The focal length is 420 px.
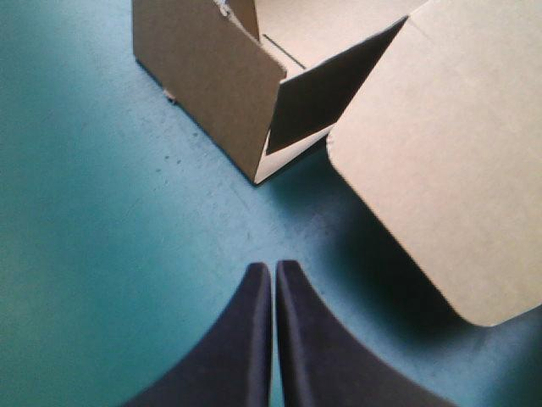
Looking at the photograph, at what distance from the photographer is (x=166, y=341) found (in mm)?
256

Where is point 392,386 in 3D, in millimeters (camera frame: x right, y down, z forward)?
(18, 30, 62)

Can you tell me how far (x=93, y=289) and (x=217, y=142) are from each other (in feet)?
0.44

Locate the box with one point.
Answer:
(326, 97)

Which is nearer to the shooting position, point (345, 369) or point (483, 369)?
point (345, 369)

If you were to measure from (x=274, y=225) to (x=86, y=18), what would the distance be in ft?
0.91

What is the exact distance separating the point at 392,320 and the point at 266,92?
0.524 ft

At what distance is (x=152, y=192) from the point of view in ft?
1.01

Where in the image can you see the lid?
[449, 161]

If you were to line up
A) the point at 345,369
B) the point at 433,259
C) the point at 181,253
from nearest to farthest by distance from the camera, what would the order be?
the point at 345,369
the point at 433,259
the point at 181,253

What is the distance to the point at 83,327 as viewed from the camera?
262 mm

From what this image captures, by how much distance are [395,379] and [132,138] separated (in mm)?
302

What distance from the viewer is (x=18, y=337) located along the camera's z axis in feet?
0.85

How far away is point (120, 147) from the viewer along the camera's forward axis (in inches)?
12.87

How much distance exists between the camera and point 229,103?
291 millimetres

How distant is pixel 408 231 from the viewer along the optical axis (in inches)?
7.76

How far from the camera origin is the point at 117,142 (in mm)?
329

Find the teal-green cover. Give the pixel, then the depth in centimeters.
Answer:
(102,220), 29.7 centimeters

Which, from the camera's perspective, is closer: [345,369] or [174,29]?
[345,369]

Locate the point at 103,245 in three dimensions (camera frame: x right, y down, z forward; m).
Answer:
(-0.112, 0.043, 0.288)
